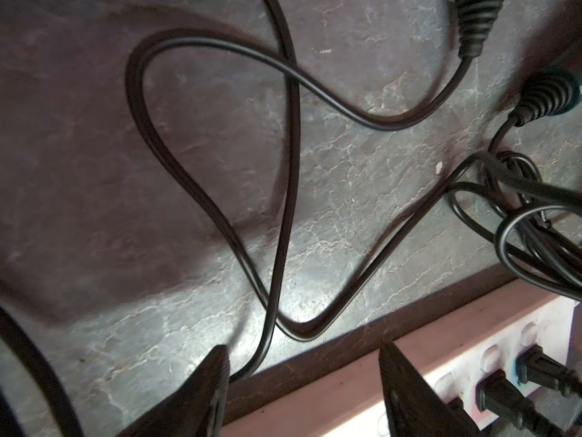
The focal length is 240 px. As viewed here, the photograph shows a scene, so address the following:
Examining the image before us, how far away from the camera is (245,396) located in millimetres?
138

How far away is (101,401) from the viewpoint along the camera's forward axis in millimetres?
115

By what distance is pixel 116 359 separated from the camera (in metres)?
0.114

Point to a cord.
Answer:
(282, 189)

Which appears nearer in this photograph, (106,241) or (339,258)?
(106,241)

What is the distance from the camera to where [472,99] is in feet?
0.500

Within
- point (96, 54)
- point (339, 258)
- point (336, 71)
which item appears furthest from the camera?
point (339, 258)

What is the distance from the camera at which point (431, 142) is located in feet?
0.486

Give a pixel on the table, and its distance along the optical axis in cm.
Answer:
(70,189), 9.7 cm

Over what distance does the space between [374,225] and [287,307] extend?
0.068 metres

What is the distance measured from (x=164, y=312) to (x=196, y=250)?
0.100 feet

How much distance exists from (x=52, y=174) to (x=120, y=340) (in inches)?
2.73

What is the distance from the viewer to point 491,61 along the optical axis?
0.152m

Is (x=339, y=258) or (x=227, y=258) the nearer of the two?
(x=227, y=258)

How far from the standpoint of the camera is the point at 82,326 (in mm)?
108

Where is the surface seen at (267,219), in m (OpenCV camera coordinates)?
(-0.012, 0.000, 0.124)

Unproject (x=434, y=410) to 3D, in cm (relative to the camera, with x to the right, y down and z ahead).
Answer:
(3.7, 4.6, 6.1)

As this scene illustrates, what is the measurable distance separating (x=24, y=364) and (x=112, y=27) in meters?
0.118

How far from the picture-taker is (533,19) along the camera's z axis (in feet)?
0.515
